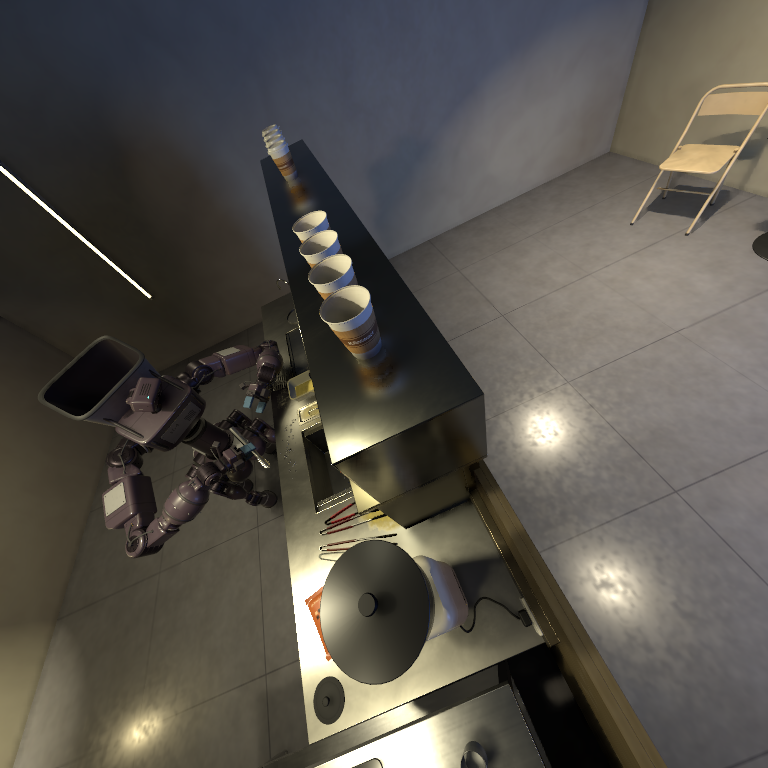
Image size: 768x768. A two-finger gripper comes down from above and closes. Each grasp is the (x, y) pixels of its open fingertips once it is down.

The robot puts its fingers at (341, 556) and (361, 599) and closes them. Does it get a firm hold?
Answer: No

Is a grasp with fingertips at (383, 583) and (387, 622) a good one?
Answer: No

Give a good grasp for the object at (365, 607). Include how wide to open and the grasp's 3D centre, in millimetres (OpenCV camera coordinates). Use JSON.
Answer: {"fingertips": [[370, 585], [371, 624]], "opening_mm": 51, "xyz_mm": [-21, 356, 482]}

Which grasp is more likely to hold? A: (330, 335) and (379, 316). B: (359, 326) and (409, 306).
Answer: A

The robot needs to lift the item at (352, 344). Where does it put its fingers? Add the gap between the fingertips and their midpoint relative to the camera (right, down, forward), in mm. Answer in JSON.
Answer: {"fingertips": [[334, 340], [380, 315]], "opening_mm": 87, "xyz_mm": [-44, -93, 496]}

